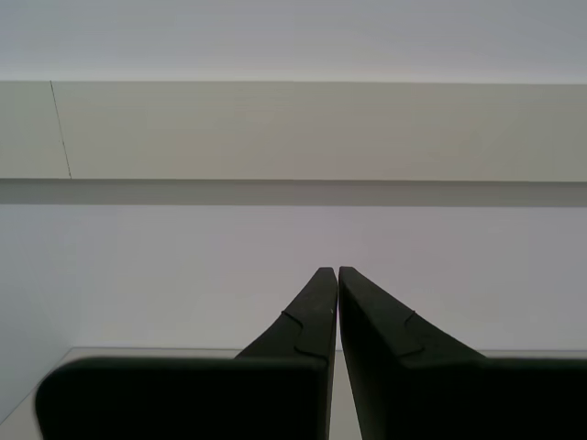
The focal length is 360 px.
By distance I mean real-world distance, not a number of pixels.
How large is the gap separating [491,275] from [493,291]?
0.031 metres

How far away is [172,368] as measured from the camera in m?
0.034

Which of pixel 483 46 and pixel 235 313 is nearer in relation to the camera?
pixel 483 46

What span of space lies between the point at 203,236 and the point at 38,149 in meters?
0.225

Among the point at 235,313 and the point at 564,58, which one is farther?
the point at 235,313

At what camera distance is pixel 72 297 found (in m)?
0.543

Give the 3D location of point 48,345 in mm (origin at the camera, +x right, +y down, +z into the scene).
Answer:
(-403, 194, 567)

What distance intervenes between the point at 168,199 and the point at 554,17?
52.2cm

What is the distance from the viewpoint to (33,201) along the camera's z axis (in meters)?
0.489

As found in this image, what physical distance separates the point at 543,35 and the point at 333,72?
246mm

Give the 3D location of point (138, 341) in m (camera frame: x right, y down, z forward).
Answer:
(-0.258, 0.189, 0.570)

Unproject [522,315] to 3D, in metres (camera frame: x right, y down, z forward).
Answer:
(0.351, 0.147, 0.566)

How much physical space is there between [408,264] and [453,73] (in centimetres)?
26.3

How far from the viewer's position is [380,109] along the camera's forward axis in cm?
42.2

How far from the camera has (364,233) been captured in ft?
1.692

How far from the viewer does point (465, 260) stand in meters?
0.530

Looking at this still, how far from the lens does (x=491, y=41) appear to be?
1.352 feet

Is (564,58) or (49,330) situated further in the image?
(49,330)

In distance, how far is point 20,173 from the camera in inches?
17.57

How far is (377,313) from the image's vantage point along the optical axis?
7.3cm
